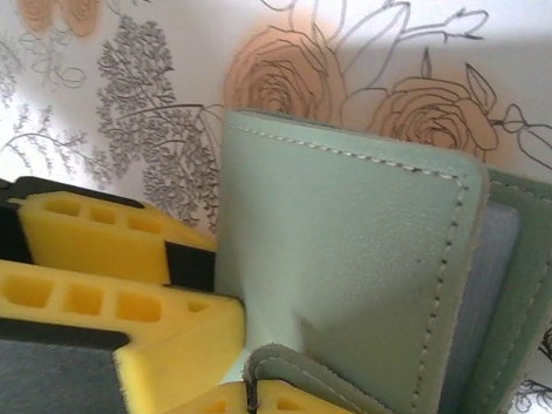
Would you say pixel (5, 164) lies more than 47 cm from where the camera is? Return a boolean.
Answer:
false
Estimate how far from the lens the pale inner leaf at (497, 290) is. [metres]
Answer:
0.080
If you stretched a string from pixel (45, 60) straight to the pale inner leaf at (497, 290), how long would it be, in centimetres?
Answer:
20.4
